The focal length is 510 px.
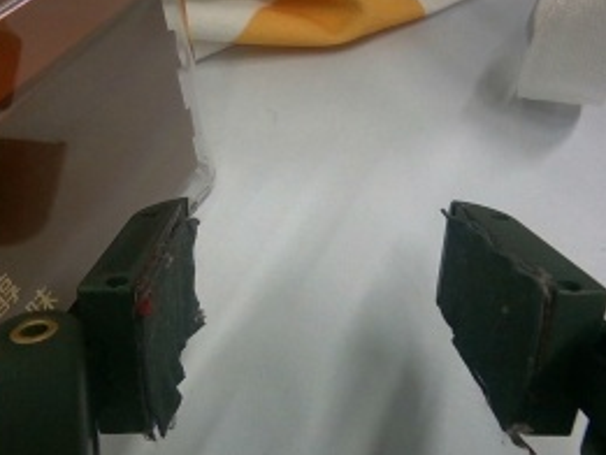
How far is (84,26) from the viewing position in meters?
0.090

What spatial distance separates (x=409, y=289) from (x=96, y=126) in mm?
83

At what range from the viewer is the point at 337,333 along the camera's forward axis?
0.121m

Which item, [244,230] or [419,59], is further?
[419,59]

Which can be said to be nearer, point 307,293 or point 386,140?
point 307,293

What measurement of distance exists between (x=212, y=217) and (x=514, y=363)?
9.2 cm

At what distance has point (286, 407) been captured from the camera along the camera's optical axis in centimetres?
11.1

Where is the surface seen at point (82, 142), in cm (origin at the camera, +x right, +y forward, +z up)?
(-4.3, 9.6, 1.7)

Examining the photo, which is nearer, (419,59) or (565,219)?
(565,219)

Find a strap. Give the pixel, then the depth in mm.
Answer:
[595, 24], 131 mm

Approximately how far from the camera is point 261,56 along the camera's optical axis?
0.185m

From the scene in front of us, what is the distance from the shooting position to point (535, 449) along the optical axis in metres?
0.107

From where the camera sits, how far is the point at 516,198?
0.483 ft

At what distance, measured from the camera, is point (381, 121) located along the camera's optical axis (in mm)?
165

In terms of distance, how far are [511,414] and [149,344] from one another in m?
0.050

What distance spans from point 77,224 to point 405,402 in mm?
80

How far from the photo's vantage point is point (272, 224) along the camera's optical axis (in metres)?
0.140

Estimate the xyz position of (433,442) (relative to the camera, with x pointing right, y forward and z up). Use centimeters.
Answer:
(2.7, 10.7, -4.5)
